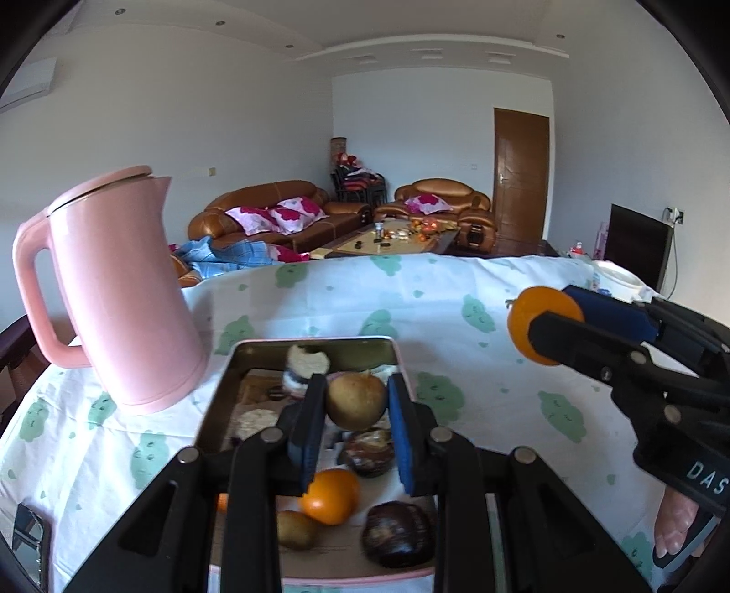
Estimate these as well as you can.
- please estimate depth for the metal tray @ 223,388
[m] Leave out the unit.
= 0.202
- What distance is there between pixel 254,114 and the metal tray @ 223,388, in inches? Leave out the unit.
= 137.4
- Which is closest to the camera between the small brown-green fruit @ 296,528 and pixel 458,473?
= pixel 458,473
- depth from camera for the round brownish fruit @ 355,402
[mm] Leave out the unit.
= 103
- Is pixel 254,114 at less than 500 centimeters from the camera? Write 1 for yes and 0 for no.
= 1
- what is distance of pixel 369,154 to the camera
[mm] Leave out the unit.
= 3974
